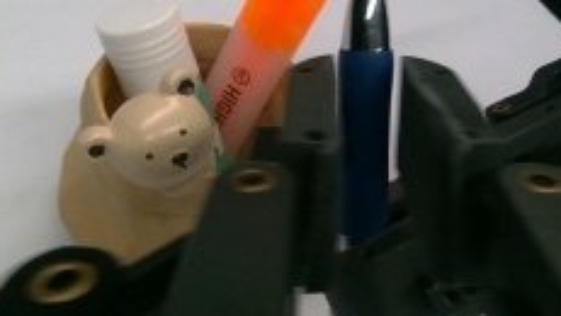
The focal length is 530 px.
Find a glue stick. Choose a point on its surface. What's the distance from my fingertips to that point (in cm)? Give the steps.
Where the fingertips would meet: at (377, 106), depth ~ 11.2 cm
Glue stick: at (146, 49), depth ~ 16.0 cm
Ahead = object depth - fingertip depth = 16.0 - 11.2 = 4.8 cm
Right of the fingertips ~ -6.5 cm
Down from the fingertips ~ -1.6 cm
Distance = sqrt(ahead**2 + right**2 + down**2) = sqrt(4.8**2 + (-6.5)**2 + (-1.6)**2) = 8.2 cm
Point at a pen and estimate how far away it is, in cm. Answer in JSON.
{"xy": [367, 108], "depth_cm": 9.4}
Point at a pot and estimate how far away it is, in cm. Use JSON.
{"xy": [100, 207], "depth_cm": 17.6}
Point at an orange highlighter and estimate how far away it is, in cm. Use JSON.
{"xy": [270, 37], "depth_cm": 18.4}
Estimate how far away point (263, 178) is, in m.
0.064
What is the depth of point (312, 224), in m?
0.072
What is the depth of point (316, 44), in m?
0.334
